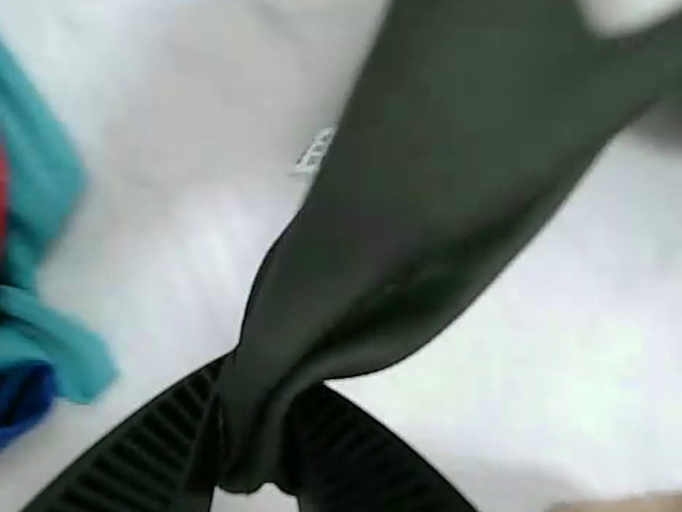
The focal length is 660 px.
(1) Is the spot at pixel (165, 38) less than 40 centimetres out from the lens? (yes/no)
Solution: Yes.
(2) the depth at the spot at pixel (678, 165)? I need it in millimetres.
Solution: 184 millimetres from the camera.
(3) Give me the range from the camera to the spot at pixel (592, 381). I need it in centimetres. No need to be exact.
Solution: 20 centimetres, roughly.
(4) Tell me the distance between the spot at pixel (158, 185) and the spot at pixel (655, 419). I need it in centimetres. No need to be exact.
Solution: approx 16 centimetres
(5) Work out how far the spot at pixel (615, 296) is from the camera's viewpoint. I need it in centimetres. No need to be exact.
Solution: Maybe 19 centimetres.
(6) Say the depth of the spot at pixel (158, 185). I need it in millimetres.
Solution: Estimated at 189 millimetres.
